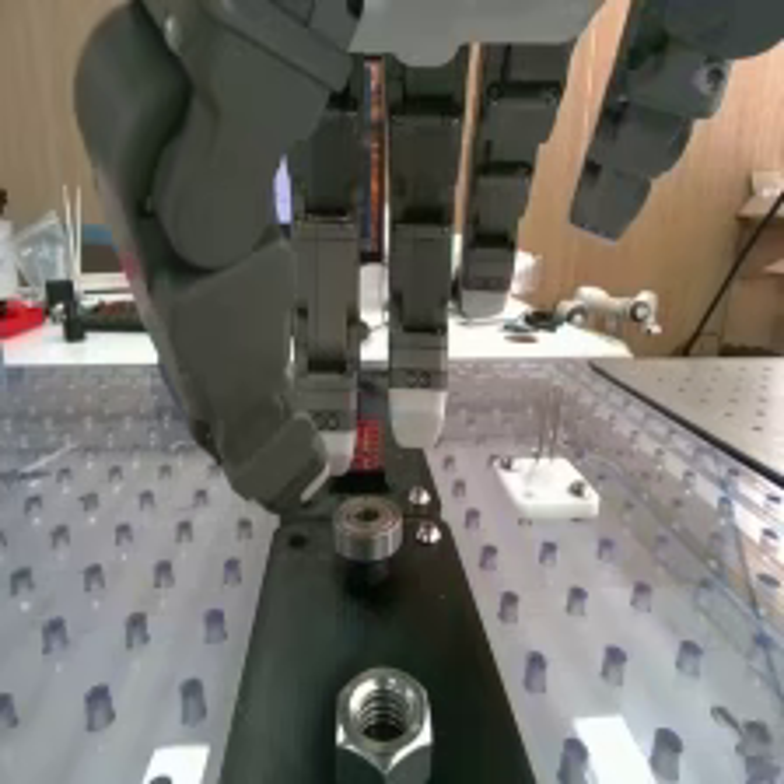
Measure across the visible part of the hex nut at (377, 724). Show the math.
Real span ≈ 1.8 cm
Edge pixels: (337, 724), (432, 724)
Span in the image = 432 - 337 = 95 px
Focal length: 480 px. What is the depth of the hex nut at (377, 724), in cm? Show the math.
Distance = focal length × real span / span in the image = 480 × 1.8 / 95 = 9.1 cm
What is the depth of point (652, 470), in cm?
24.9
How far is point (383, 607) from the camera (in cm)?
14.5
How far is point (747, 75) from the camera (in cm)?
267.0
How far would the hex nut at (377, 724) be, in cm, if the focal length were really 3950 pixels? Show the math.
Distance = focal length × real span / span in the image = 3950 × 1.8 / 95 = 74.8 cm
